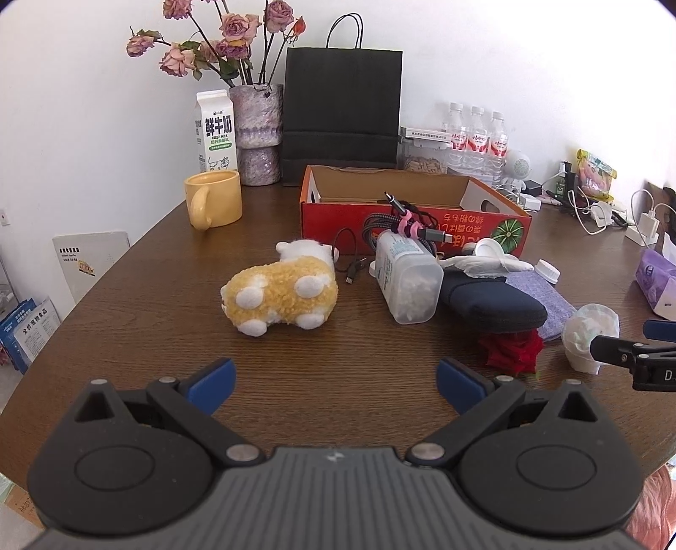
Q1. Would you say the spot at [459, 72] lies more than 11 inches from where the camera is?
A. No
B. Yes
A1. B

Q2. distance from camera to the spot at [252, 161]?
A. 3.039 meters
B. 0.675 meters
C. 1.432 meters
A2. B

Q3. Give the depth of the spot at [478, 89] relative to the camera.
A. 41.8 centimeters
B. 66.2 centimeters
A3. B

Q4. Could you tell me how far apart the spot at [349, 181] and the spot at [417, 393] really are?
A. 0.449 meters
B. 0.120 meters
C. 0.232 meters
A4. A

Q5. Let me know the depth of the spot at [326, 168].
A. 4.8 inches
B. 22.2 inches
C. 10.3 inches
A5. B

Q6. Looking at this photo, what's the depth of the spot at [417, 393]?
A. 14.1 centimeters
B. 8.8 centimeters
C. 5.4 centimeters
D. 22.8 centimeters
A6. D

